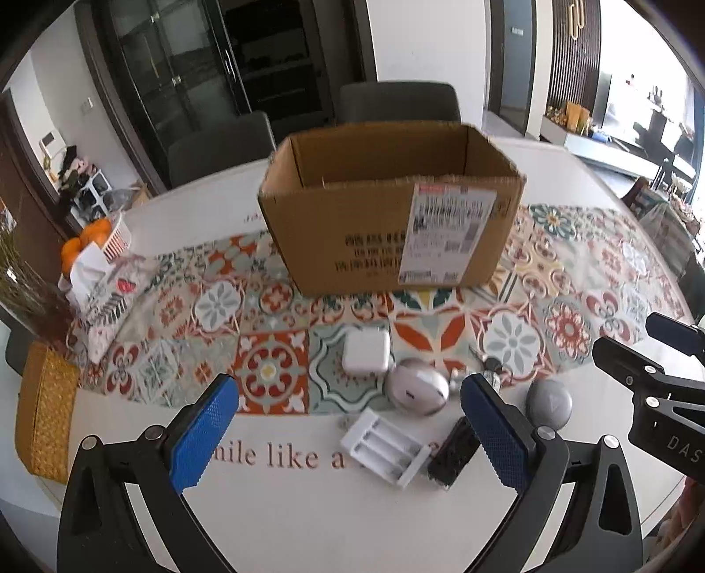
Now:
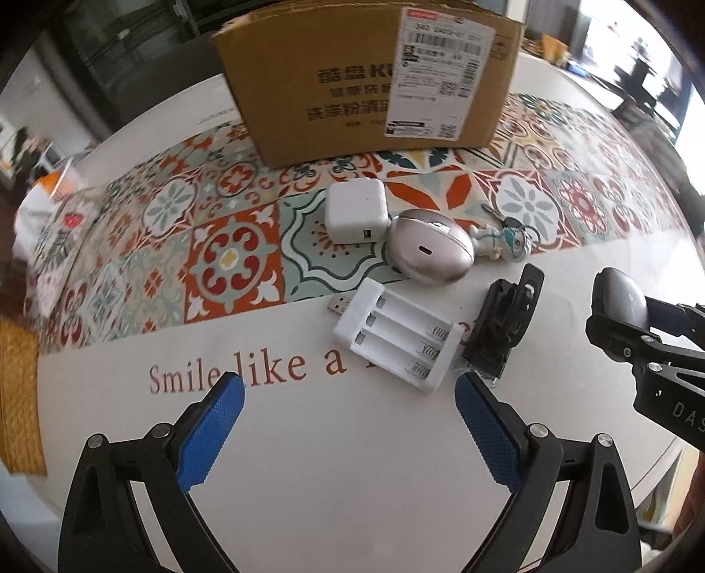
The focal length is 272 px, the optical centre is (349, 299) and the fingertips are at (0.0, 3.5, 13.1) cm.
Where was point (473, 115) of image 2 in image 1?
[473, 264]
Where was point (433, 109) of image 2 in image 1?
[438, 262]
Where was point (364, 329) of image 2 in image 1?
[361, 442]
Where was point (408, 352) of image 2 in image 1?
[389, 461]
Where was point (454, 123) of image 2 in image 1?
[457, 271]
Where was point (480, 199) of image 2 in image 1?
[469, 340]
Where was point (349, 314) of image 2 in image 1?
[351, 433]
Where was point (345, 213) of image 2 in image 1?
[356, 359]
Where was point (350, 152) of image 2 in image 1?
[370, 289]
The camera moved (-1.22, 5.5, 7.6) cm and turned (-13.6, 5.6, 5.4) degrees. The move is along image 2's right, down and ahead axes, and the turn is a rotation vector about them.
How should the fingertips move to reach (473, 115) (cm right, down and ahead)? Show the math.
Match in image 1: (473, 264)
Lens distortion: too large to triangulate
Depth ~ 18.4 cm
Right of the camera ~ 11.2 cm
Down from the camera ~ -16.6 cm
Offset = (right, down, depth) - fingertips = (11.2, -16.6, 18.4) - (0.0, 3.5, 13.1) = (11.2, -20.1, 5.3) cm
Between the fingers? no
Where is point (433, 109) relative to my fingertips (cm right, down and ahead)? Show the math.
Match in image 1: (438, 262)
Lens distortion: too large to triangulate
Depth ~ 18.0 cm
Right of the camera ~ 7.1 cm
Down from the camera ~ -16.1 cm
Offset = (right, down, depth) - fingertips = (7.1, -16.1, 18.0) - (0.0, 3.5, 13.1) = (7.1, -19.6, 4.9) cm
Between the fingers? no
